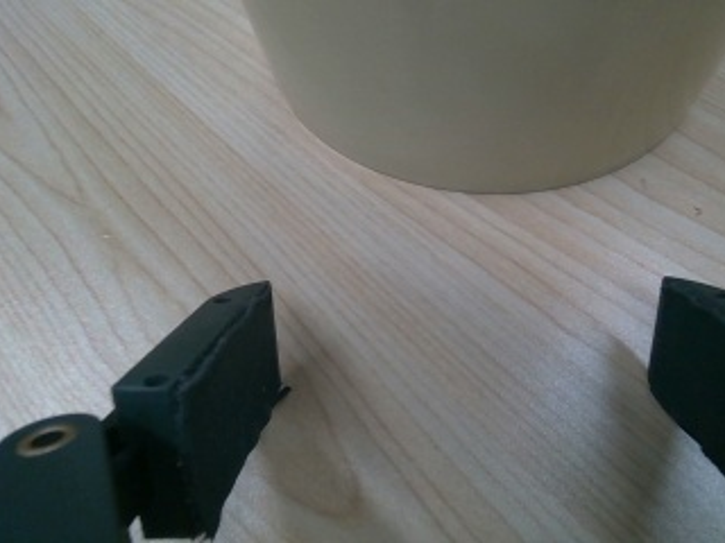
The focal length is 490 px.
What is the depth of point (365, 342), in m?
0.106
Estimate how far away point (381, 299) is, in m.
0.111
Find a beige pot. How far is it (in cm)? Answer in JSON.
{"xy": [476, 96], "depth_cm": 9.8}
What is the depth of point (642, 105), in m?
0.108
